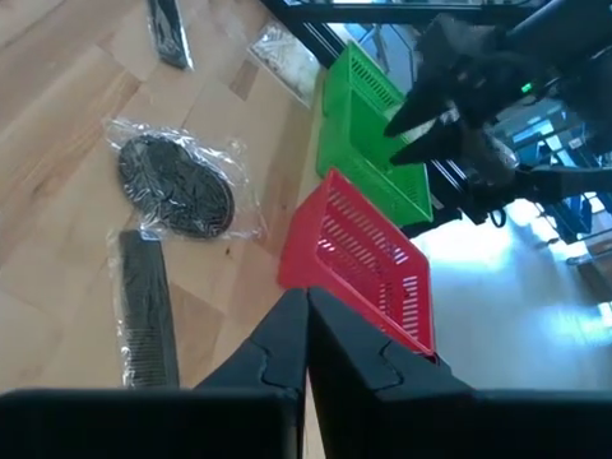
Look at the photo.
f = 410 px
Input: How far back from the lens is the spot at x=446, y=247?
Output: 274 cm
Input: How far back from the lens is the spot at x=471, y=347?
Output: 237 cm
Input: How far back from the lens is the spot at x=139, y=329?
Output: 24 cm
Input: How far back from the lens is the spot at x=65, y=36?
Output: 29 cm
